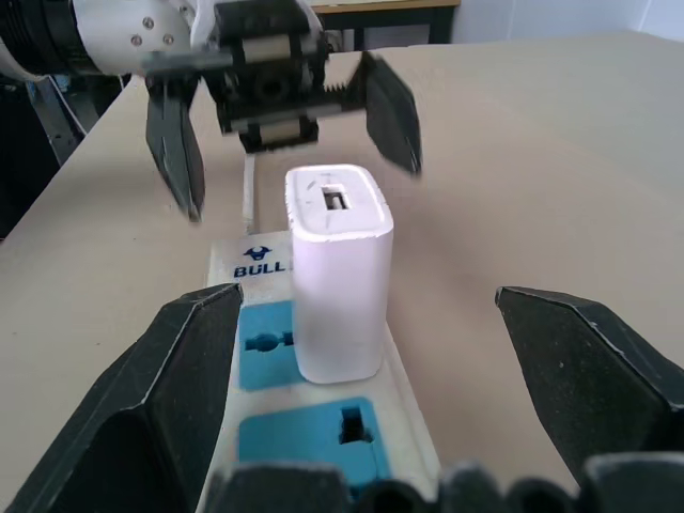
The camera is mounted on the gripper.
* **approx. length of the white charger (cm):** 6.1
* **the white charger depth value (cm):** 10.1
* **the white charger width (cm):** 2.3
